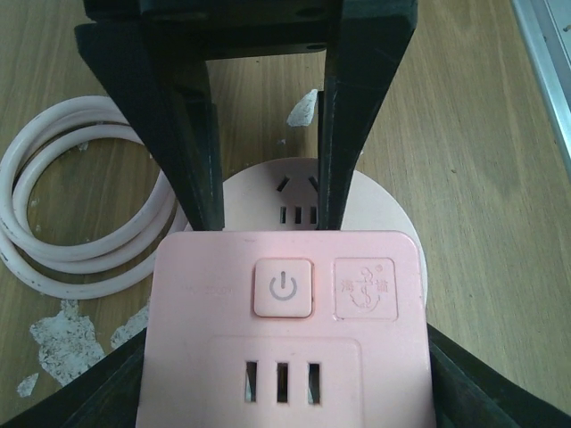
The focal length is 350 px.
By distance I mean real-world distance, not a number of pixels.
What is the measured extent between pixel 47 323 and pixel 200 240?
5.27 inches

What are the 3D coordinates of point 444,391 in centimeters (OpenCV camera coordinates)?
(3.3, 3.6, 7.1)

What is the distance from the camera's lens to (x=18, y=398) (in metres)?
0.153

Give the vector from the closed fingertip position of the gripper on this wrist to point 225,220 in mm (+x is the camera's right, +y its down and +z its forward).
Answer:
(-25, -33, 47)

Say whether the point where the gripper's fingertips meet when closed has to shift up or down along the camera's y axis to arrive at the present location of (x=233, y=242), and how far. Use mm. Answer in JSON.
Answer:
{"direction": "up", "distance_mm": 29}

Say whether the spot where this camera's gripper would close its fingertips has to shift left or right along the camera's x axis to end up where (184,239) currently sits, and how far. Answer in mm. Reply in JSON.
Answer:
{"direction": "left", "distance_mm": 23}

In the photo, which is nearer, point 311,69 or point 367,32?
point 367,32

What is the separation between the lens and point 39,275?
0.169 metres

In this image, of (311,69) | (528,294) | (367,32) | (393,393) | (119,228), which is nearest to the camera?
(393,393)

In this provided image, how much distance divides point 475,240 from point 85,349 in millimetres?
190

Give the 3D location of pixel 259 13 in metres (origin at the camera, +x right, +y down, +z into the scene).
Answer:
(-0.007, -0.055, 0.093)

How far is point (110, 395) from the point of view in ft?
0.210

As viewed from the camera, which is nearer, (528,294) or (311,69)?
(528,294)

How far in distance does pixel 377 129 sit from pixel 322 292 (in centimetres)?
14.1

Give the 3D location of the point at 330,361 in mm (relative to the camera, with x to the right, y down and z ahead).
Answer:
(9, 28, 69)

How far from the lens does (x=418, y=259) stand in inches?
2.88

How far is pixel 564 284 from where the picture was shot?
6.27 inches

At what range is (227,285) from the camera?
75mm

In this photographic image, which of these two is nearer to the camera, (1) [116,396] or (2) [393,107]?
(1) [116,396]

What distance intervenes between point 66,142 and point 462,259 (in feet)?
0.710

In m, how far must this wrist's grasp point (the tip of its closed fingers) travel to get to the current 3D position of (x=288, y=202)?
0.064

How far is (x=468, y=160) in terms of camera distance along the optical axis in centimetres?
18.2

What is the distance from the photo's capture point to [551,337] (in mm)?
152

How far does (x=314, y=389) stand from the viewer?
69 millimetres

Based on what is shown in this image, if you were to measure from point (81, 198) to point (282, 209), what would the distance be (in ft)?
0.377

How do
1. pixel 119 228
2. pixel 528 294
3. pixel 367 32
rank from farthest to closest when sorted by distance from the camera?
1. pixel 119 228
2. pixel 528 294
3. pixel 367 32

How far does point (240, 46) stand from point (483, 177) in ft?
0.445
